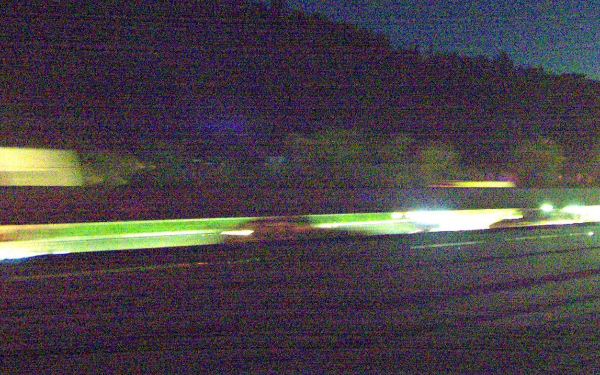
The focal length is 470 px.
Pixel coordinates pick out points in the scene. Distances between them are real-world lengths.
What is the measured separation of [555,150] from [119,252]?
4567 cm

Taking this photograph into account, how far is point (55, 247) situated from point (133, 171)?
78.2 ft

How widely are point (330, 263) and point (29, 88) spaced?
8582 centimetres

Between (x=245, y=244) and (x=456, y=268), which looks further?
(x=456, y=268)

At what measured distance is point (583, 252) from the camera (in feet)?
12.3

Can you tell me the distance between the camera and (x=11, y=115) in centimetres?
7301

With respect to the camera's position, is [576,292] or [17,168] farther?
[17,168]

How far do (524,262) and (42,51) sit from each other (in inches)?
3395

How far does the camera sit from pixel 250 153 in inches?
2766

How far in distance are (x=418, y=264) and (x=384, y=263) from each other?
0.95 ft

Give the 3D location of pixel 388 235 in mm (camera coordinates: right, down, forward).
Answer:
(566, 296, 2976)

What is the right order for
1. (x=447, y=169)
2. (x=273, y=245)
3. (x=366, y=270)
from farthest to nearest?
1. (x=447, y=169)
2. (x=366, y=270)
3. (x=273, y=245)

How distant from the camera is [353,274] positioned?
277cm

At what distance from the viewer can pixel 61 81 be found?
247ft

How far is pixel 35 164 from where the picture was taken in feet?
42.0

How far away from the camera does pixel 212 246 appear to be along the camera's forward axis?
2.50 meters

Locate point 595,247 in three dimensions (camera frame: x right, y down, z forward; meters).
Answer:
(2.50, 0.49, 3.82)

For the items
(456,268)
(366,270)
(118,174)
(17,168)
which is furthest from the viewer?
(118,174)

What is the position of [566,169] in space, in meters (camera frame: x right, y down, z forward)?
(26.46, -1.72, 44.73)

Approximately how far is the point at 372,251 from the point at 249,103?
73010mm

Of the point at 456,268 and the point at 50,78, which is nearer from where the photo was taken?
the point at 456,268

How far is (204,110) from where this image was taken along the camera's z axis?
262ft

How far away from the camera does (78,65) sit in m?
77.4
